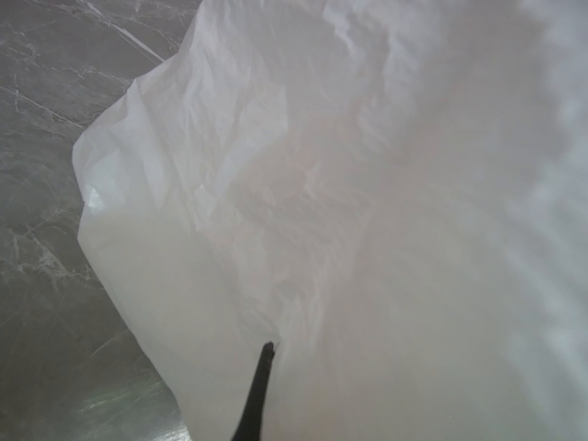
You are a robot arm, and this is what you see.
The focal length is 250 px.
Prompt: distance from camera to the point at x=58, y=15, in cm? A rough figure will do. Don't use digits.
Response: Twenty-five centimetres

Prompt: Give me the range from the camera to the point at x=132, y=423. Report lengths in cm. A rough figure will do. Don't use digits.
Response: Eighteen centimetres

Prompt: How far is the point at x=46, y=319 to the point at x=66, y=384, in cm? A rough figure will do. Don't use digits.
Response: Five centimetres

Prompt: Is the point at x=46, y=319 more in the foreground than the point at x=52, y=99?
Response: Yes

